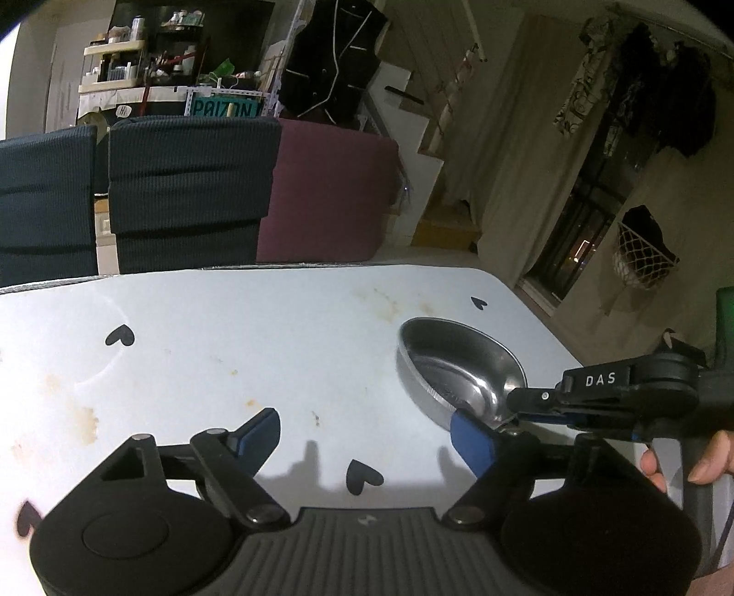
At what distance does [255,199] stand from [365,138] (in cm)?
103.9

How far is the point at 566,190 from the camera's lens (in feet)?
6.223

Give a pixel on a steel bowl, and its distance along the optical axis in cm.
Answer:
[459, 372], 29.2 cm

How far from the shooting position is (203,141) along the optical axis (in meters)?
0.536

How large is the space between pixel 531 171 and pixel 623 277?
4.033 ft

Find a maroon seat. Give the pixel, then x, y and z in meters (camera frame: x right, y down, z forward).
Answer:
[330,193], at (-0.173, -0.689, 1.554)

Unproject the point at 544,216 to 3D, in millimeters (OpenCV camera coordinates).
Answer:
(1238, -831, 2062)

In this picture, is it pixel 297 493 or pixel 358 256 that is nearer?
pixel 297 493

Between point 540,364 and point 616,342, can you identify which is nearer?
point 540,364

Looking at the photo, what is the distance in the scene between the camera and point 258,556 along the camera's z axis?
4.5 cm

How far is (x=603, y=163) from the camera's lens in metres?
1.650

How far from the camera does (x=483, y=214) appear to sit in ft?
8.307

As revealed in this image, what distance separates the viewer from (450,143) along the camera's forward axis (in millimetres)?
2075

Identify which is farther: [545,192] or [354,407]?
[545,192]

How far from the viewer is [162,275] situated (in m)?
0.293

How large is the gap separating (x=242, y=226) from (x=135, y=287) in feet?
1.627

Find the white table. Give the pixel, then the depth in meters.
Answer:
(230, 330), 0.271 meters

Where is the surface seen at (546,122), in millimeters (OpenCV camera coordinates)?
(1282, -1525, 1855)

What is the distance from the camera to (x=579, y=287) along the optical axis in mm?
1888

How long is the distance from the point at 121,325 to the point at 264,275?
15.6cm
